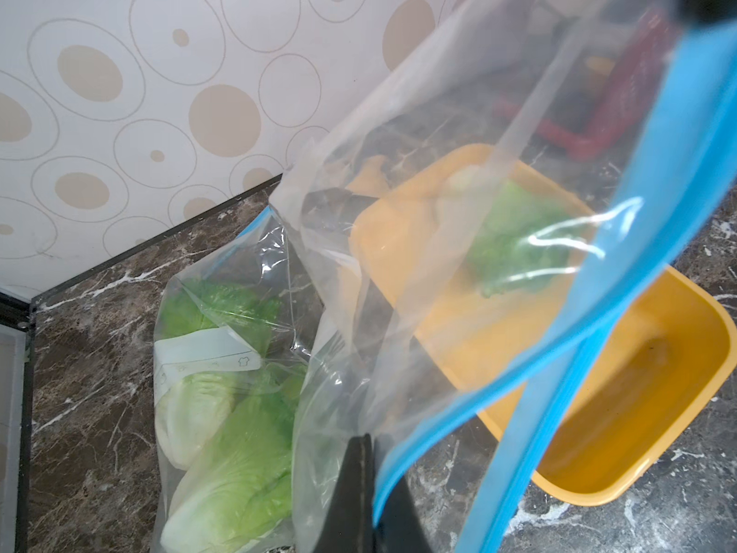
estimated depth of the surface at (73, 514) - 0.35 m
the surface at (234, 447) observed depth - 0.26 m
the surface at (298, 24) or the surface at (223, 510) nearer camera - The surface at (223, 510)
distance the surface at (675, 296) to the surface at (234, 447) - 0.45 m
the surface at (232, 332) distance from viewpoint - 0.31 m
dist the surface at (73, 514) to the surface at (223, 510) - 0.24 m
